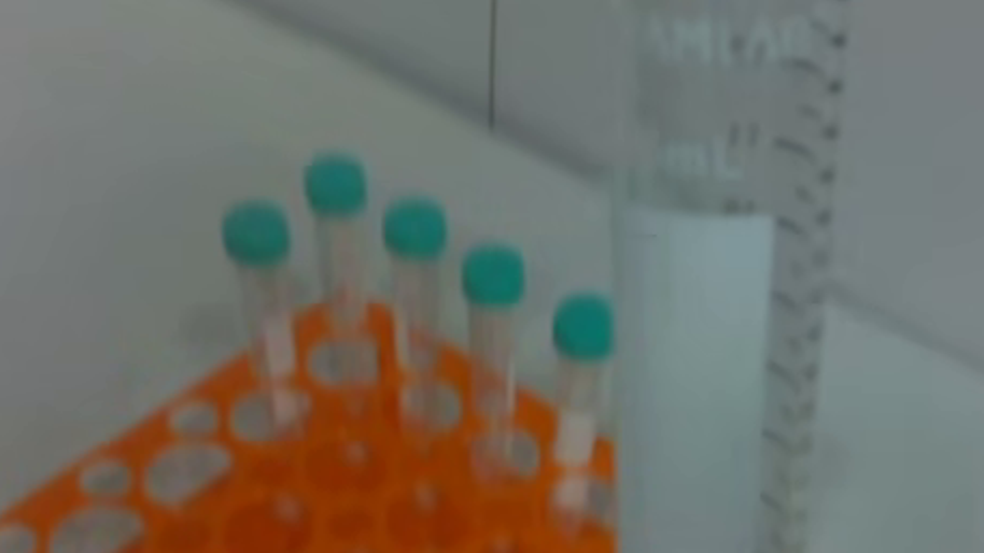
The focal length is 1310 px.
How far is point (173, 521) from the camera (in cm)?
42.8
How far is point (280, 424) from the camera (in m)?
0.469
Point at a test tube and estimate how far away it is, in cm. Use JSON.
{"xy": [492, 276], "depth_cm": 42.8}
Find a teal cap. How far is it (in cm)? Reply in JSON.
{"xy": [257, 239], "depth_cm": 43.3}
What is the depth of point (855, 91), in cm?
60.4
